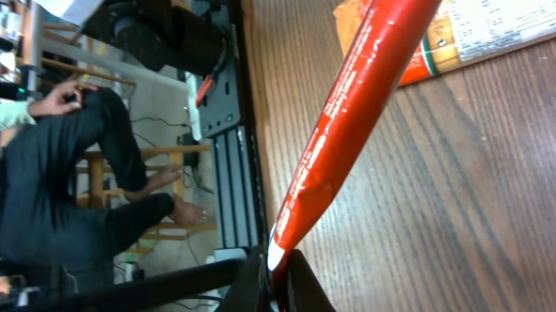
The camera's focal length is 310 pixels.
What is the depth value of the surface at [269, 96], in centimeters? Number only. 34.5
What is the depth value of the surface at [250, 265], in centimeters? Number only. 7.9
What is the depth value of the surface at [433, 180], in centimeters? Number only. 22.5
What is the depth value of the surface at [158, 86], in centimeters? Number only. 203.5
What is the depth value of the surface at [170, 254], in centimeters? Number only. 174.1
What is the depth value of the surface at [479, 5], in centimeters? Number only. 19.1
